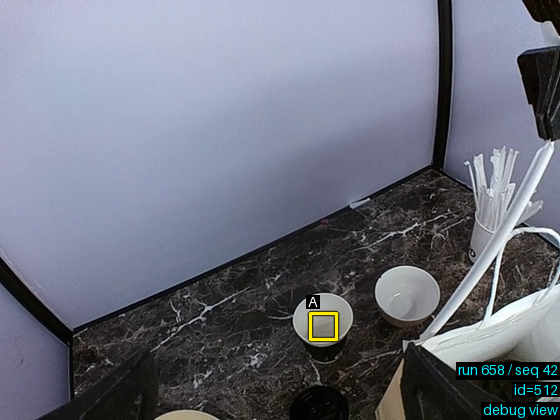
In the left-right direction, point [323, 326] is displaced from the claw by 8cm to the right.
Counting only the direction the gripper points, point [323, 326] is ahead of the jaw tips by 27cm.
